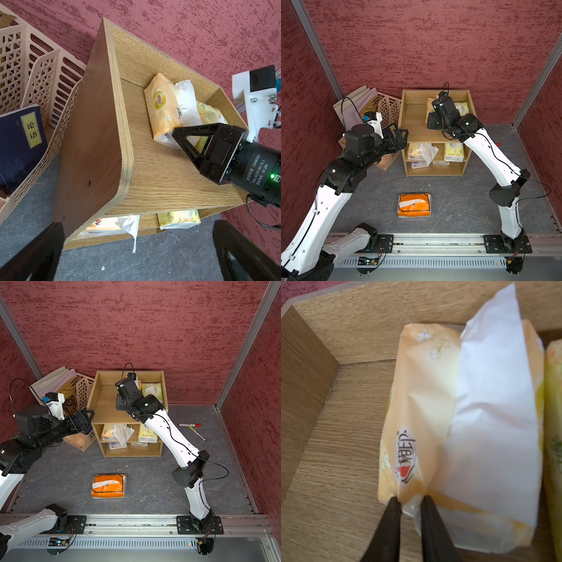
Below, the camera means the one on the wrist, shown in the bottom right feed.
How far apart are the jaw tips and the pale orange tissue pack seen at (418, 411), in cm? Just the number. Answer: 5.2
